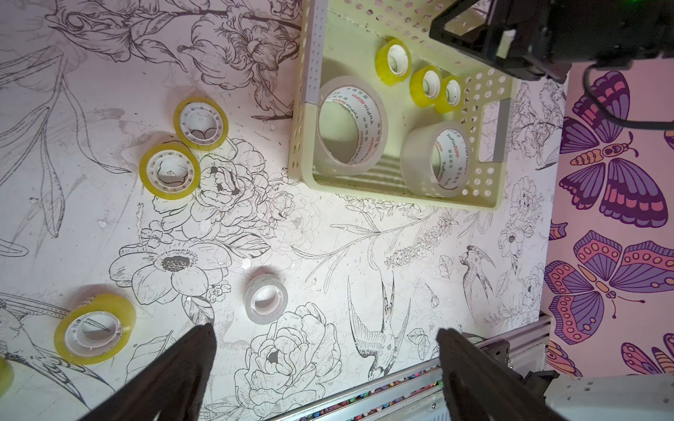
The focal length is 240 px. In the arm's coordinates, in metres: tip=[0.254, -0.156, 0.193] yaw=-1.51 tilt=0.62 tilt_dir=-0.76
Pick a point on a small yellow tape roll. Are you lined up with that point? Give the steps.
Small yellow tape roll: at (92, 334)
Going straight down, the gripper lands at: (247, 245)
Error right in the picture ≈ -0.133 m
Error up in the picture ≈ -0.062 m
Picture right, in the arm's axes = (cos(yaw), sin(yaw)) = (cos(-1.51), sin(-1.51)) = (0.061, -0.998)
Picture up, in the arm's axes = (-sin(yaw), cos(yaw)) = (0.998, 0.061)
Move = error right × picture right + error up × picture up = -0.133 × (0.061, -0.998) + (-0.062) × (0.998, 0.061) = (-0.070, 0.129) m
Target = tip + move = (0.254, -0.156) + (-0.070, 0.129) = (0.184, -0.027) m
Distance to move = √((-0.070)² + 0.129²) = 0.147 m
Lined up (within 0.02 m)? 0.147 ≥ 0.02, so no
